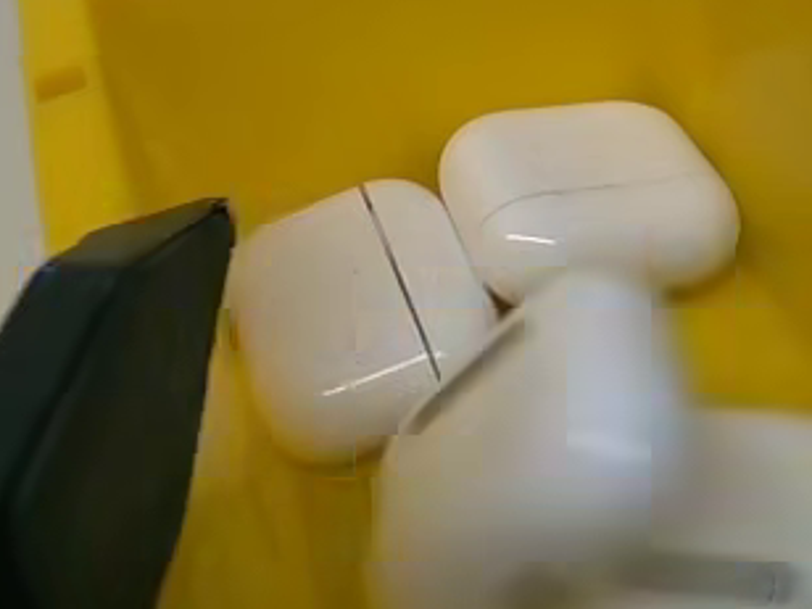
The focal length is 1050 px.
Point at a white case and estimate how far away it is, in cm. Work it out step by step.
Position in the image: (583, 183)
Opposite edges: (448, 209), (726, 187)
Size in the image = √((726 − 448)² + (209 − 187)²) = 279 px
Actual size ≈ 5.0 cm
Distance = focal length × actual size ÷ size in the image = 1050 × 5.0 ÷ 279 = 18.8 cm
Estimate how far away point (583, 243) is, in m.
0.175
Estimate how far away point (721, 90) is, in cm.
18.6
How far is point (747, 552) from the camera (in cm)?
13.6
